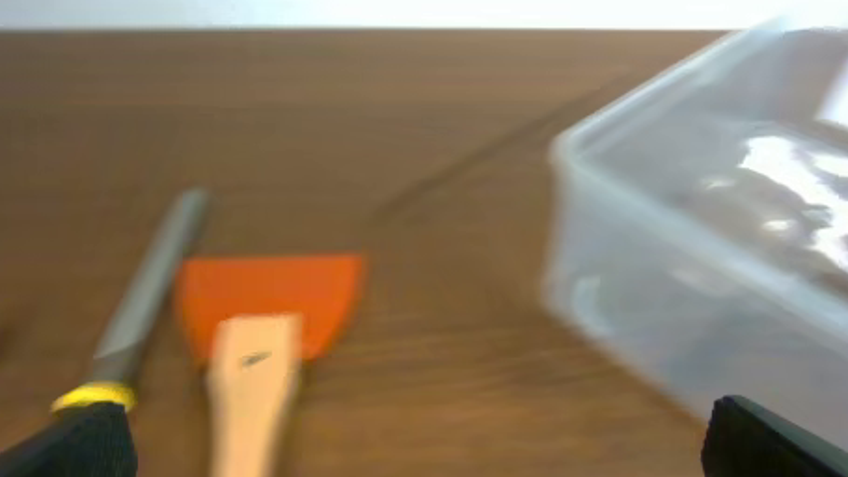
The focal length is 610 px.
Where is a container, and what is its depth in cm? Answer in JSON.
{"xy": [783, 254], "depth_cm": 37.0}
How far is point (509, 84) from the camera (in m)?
0.520
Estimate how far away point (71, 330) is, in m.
0.296
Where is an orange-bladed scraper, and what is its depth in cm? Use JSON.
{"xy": [265, 306], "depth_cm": 30.4}
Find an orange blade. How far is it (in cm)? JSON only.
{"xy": [295, 284], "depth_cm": 31.9}
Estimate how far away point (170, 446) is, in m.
0.253
